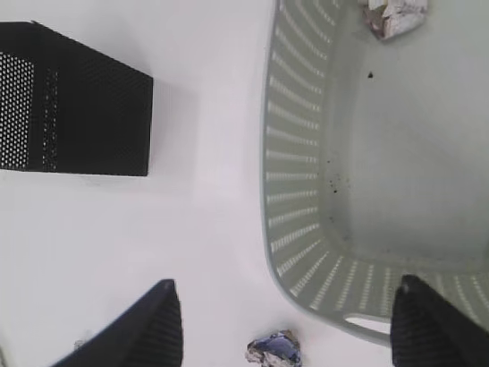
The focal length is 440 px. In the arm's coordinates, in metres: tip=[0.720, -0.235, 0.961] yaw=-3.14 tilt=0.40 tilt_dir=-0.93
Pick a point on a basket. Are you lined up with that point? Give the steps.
Basket: at (417, 151)
Where the gripper would land: (342, 209)
Error right in the image ≈ 0.045 m
Error up in the image ≈ 0.037 m
Image right, in the arm's axes = (cos(yaw), sin(yaw)) = (cos(-3.14), sin(-3.14)) = (-1.000, -0.002)
Image up, in the arm's axes = (-sin(yaw), cos(yaw)) = (0.002, -1.000)
Move = error right × image right + error up × image up = 0.045 × (-1.000, -0.002) + 0.037 × (0.002, -1.000) = (-0.045, -0.037) m
Target = tip + move = (0.720, -0.235) + (-0.045, -0.037) = (0.675, -0.272) m
Length of the move = √((-0.045)² + (-0.037)²) = 0.058 m
Lined up (within 0.02 m)? 0.058 ≥ 0.02, so no
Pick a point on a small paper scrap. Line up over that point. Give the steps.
Small paper scrap: at (277, 354)
Where the gripper would land: (342, 209)
Error right in the image ≈ -0.038 m
Error up in the image ≈ -0.090 m
Image right, in the arm's axes = (cos(yaw), sin(yaw)) = (cos(-3.14), sin(-3.14)) = (-1.000, -0.002)
Image up, in the arm's axes = (-sin(yaw), cos(yaw)) = (0.002, -1.000)
Move = error right × image right + error up × image up = -0.038 × (-1.000, -0.002) + (-0.090) × (0.002, -1.000) = (0.038, 0.090) m
Target = tip + move = (0.720, -0.235) + (0.038, 0.090) = (0.758, -0.145) m
Length of the move = √(0.038² + 0.090²) = 0.098 m
Lined up to begin with (within 0.02 m)? 0.098 ≥ 0.02, so no
